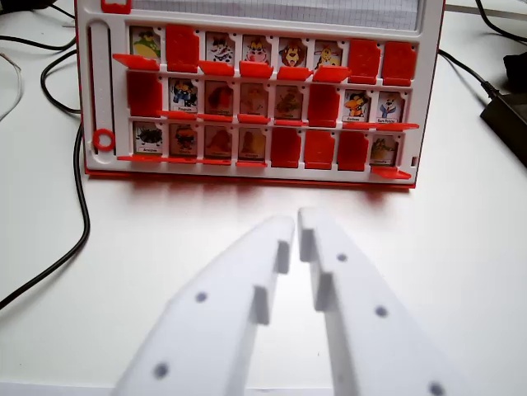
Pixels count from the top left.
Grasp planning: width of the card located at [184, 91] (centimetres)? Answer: Maybe 2.4 centimetres.
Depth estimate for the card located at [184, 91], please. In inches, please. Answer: Somewhere near 9.9 inches.
